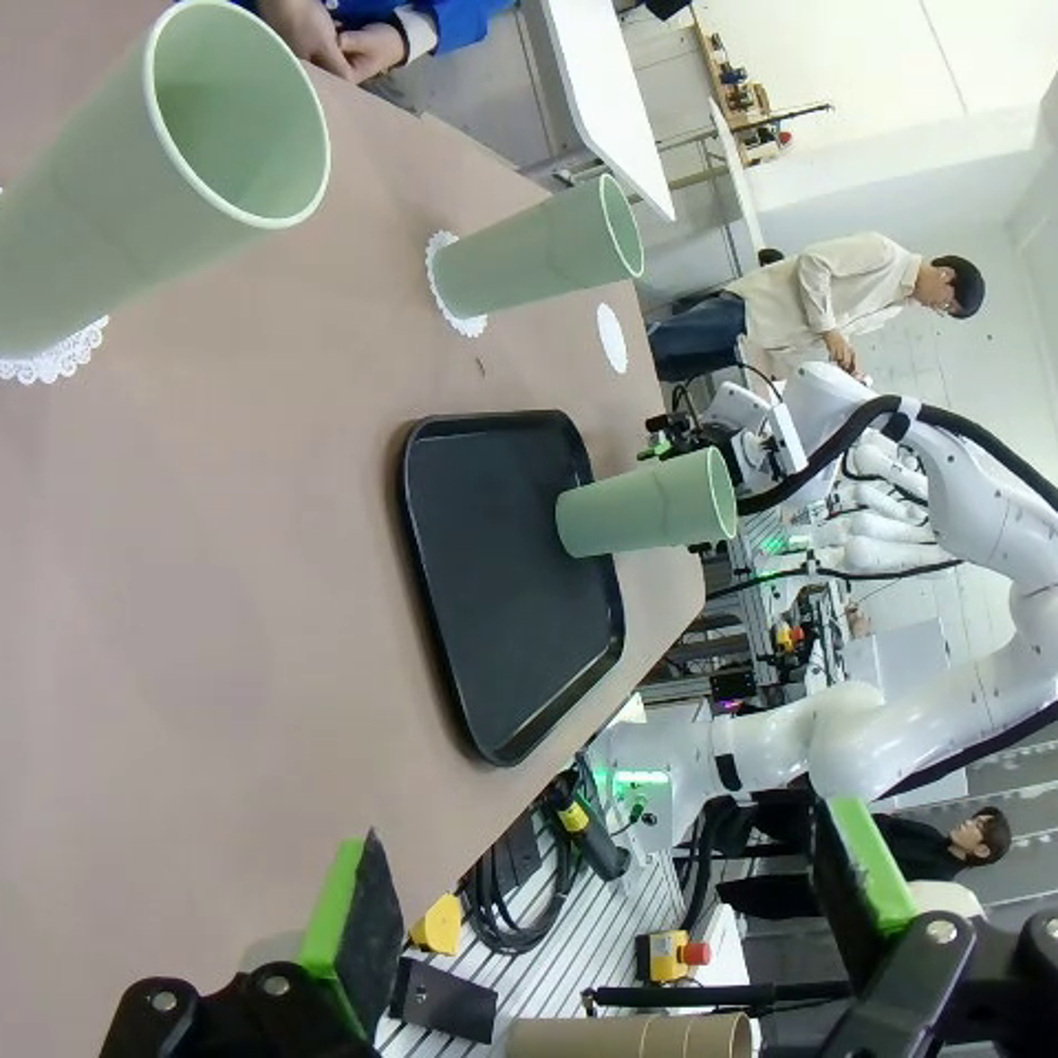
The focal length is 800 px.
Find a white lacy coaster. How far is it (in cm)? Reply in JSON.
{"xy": [58, 362], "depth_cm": 28.2}
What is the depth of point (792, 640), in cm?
253.4
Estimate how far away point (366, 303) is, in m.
0.522
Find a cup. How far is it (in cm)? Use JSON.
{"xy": [150, 199], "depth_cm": 18.7}
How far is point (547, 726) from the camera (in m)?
0.638
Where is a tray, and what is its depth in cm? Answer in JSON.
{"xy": [523, 616], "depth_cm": 65.8}
